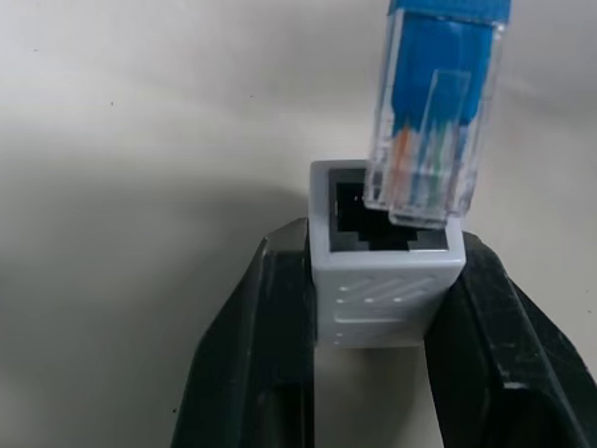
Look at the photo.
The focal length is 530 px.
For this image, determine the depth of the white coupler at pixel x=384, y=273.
Roughly 0.073 metres
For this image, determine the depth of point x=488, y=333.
Roughly 0.066 metres
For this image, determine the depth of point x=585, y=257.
Roughly 0.106 metres
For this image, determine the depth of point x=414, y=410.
Roughly 0.093 metres
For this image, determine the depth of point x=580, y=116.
Roughly 0.122 metres
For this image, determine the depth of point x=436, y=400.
Roughly 0.082 metres
